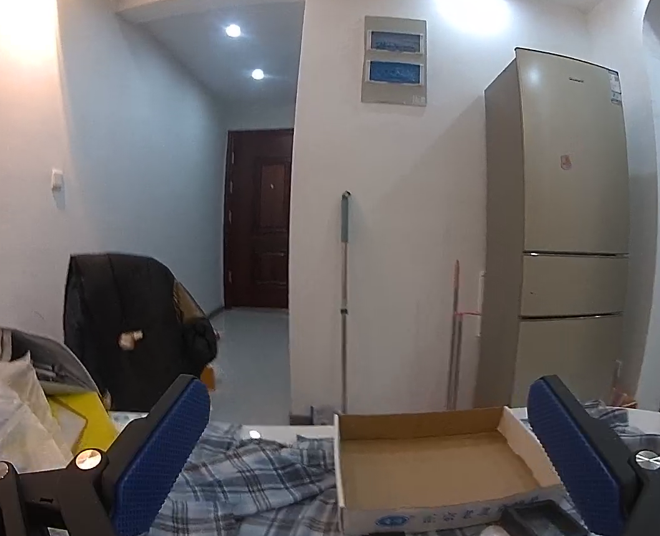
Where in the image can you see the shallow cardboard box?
(436,516)

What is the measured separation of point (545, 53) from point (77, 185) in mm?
2388

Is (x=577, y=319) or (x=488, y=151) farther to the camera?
(x=488, y=151)

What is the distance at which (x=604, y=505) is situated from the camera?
2.12 inches

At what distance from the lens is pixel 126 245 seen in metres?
2.400

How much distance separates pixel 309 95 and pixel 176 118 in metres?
1.848

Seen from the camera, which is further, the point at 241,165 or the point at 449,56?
the point at 241,165

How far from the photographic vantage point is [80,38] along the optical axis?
152.0 centimetres

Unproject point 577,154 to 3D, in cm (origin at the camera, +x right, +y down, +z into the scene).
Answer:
(94.4, -44.2, 120.6)

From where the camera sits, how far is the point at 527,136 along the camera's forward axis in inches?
48.24

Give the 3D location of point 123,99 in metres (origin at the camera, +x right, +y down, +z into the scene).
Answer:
(-1.411, -1.112, 2.127)

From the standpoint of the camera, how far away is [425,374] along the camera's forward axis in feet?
5.928

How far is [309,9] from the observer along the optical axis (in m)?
1.698

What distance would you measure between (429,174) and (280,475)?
1.599 metres

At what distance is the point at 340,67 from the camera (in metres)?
1.720

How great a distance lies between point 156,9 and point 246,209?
9.088 ft

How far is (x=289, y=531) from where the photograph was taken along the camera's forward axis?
1.007ft

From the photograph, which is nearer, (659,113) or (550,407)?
(550,407)
